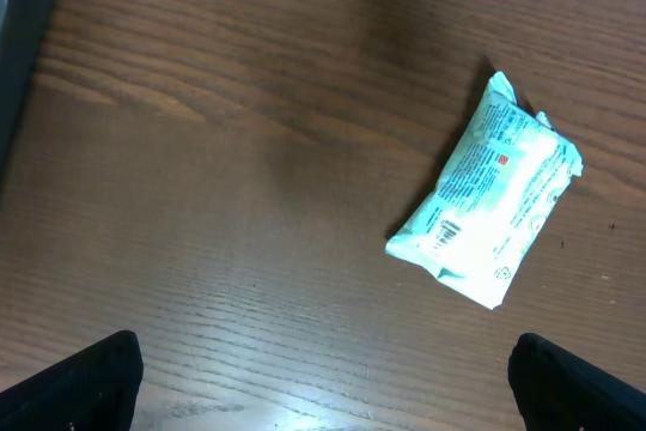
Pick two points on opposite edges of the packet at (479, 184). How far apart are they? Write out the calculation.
Actual size ~ 7.0 cm
Opposite edges: (446, 163), (542, 224)
Apparent size = sqrt((542 - 446)**2 + (224 - 163)**2) = 114 px
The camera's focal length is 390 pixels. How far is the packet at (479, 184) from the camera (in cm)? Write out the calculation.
Distance from the camera = focal length * actual size / apparent size = 390 * 7.0 / 114 = 23.9 cm
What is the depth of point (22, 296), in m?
0.254
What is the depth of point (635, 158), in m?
0.273
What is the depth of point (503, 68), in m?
0.268
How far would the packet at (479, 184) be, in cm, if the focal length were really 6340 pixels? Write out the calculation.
Distance from the camera = focal length * actual size / apparent size = 6340 * 7.0 / 114 = 389.3 cm
